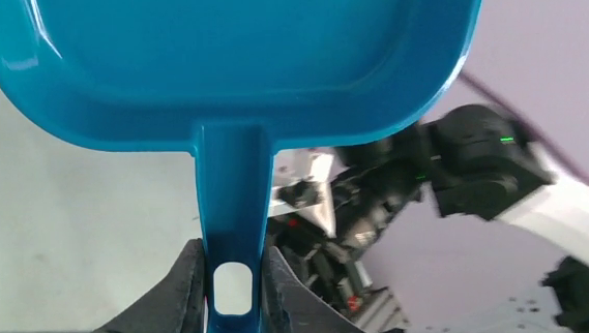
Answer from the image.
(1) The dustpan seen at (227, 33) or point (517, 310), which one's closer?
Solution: dustpan seen at (227, 33)
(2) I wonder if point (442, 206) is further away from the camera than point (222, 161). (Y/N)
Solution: Y
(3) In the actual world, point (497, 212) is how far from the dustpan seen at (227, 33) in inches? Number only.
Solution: 11.5
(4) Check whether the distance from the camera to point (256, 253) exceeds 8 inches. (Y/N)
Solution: N
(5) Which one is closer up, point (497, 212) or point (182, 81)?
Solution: point (182, 81)
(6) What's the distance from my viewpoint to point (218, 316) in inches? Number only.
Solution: 5.1
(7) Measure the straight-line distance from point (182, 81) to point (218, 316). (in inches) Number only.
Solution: 2.8
